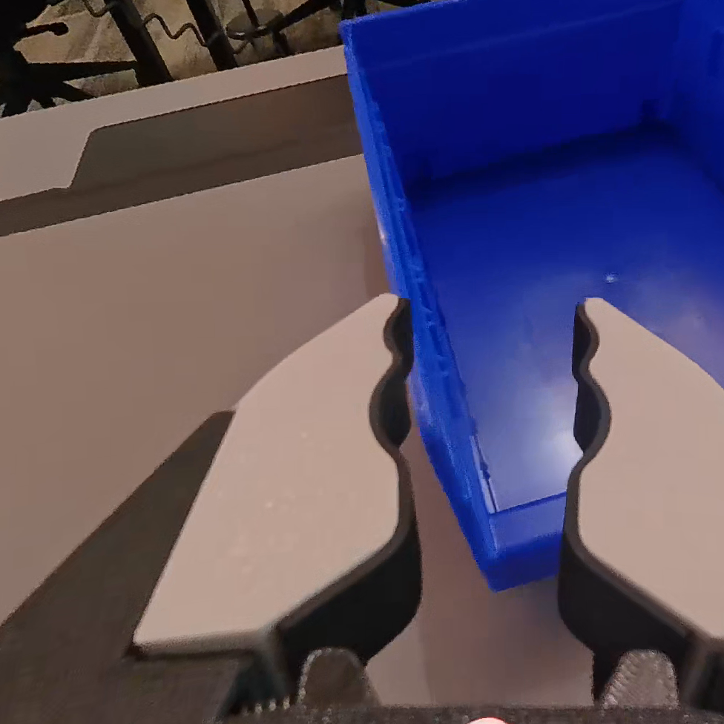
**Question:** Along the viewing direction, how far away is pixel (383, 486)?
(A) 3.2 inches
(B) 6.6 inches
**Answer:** (A) 3.2 inches

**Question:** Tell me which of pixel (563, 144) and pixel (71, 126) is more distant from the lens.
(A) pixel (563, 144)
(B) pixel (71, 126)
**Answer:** (B) pixel (71, 126)

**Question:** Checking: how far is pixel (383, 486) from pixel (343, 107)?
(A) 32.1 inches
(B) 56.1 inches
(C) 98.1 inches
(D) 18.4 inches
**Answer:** (D) 18.4 inches

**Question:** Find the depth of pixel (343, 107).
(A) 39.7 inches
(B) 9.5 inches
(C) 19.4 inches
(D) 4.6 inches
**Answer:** (C) 19.4 inches

